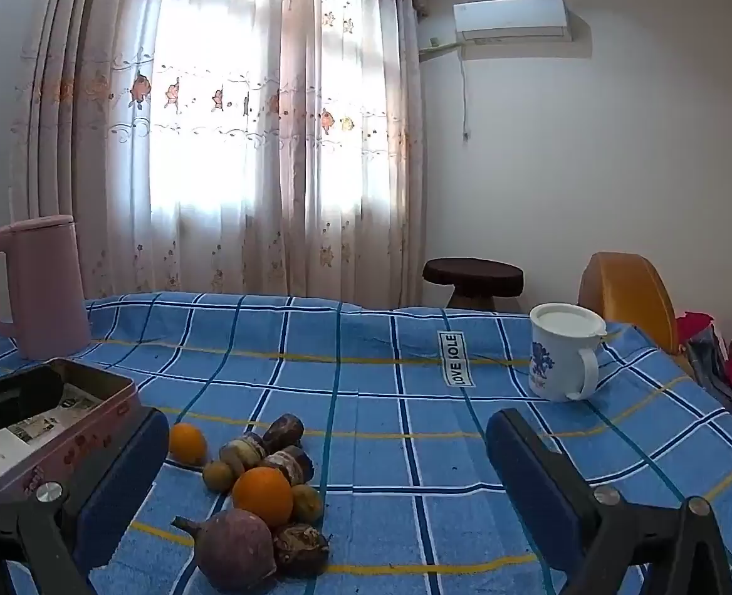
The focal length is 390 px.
Q: Please report the distance between the lens and the surface at x=530, y=53.
a: 204 centimetres
b: 334 centimetres
A: a
Q: What's the depth of the surface at x=596, y=389 in this frame?
a: 69 centimetres
b: 41 centimetres
A: b
Q: Please estimate how far the surface at x=449, y=66 lies from the surface at x=596, y=389.
a: 546 centimetres
b: 265 centimetres
c: 1123 centimetres
d: 2311 centimetres
A: b
Q: The surface at x=561, y=35: less than 120 centimetres from camera?
a: No
b: Yes
A: a
Q: Can you tell how far the surface at x=302, y=430 is from the camera?
a: 18 centimetres
b: 58 centimetres
c: 33 centimetres
d: 10 centimetres
A: c
Q: In the actual world, the surface at x=530, y=53 is how far from the surface at x=183, y=51?
a: 825 centimetres
b: 215 centimetres
c: 527 centimetres
d: 337 centimetres
A: b
Q: Roughly how far is the surface at x=561, y=35 from the surface at x=548, y=171 in the actual scene?
a: 95 centimetres
b: 59 centimetres
c: 153 centimetres
A: a
